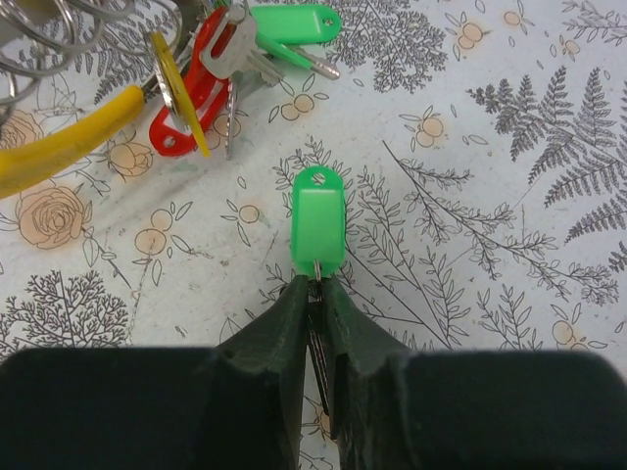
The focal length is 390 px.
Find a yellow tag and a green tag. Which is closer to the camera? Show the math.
Yellow tag: at (181, 98), depth ≈ 12.4 cm
Green tag: at (318, 225), depth ≈ 15.6 cm
Compare the depths: 12.4 < 15.6
Closer: yellow tag
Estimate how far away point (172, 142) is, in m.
0.17
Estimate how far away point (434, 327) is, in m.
0.16
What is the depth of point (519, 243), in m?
0.17
